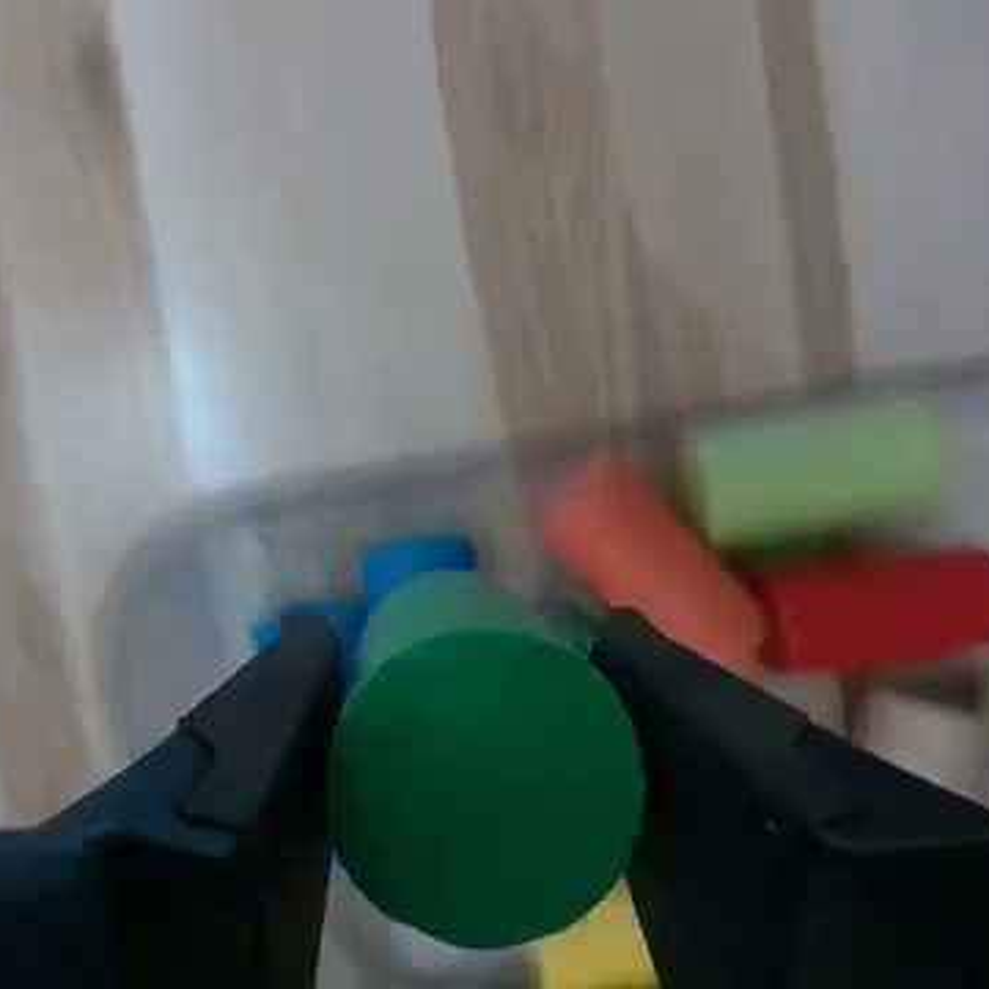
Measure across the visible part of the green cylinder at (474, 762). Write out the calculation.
True size ≈ 2.8 cm
Endpoints: (338, 721), (640, 812)
Apparent size = √((640 - 338)² + (812 - 721)²) = 315 px
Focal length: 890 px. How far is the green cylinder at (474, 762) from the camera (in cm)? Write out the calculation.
Depth = focal length × true size / apparent size = 890 × 2.8 / 315 = 7.9 cm
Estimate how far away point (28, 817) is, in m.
0.264
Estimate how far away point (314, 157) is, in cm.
25.3
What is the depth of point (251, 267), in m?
0.255
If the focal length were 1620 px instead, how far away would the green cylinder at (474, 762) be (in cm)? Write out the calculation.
Depth = focal length × true size / apparent size = 1620 × 2.8 / 315 = 14.4 cm
